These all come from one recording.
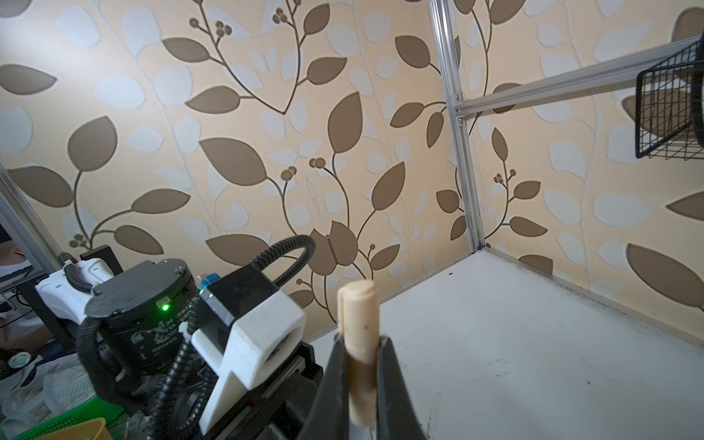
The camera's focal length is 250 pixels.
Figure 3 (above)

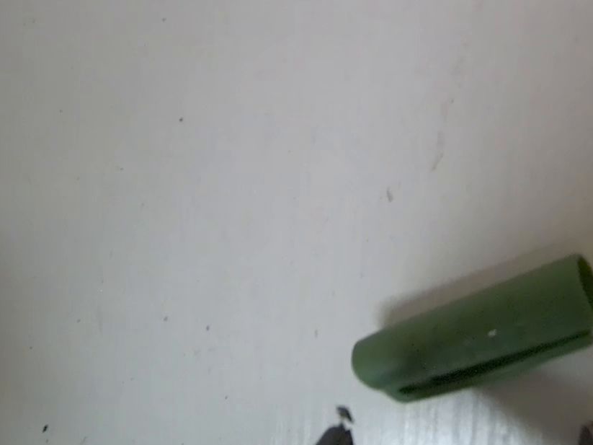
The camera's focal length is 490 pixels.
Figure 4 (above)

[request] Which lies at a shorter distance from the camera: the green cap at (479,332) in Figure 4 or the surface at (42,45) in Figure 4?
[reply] the green cap at (479,332) in Figure 4
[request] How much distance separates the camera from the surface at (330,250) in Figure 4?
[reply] approx. 13.2 cm
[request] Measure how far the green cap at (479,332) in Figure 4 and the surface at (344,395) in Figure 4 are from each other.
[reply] approx. 4.9 cm
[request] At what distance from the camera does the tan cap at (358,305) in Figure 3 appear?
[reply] approx. 8.3 cm
